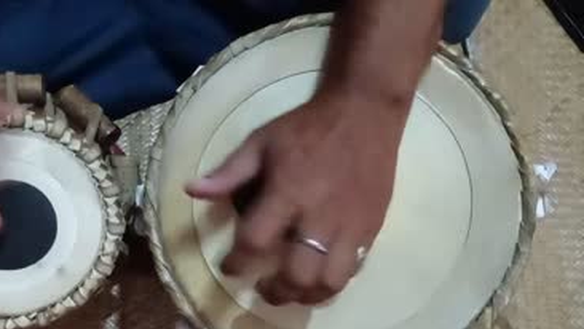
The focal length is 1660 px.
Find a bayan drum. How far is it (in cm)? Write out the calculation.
Location: (406, 259)
Endpoints: (150, 163), (517, 269)
Size in the image = √((517 − 150)² + (269 − 163)²) = 382 px
True size ≈ 24.0 cm
Distance from the camera = focal length × true size / size in the image = 1660 × 24.0 / 382 = 104.3 cm
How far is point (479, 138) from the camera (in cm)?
105.3
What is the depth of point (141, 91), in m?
1.24
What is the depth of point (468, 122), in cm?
105.4
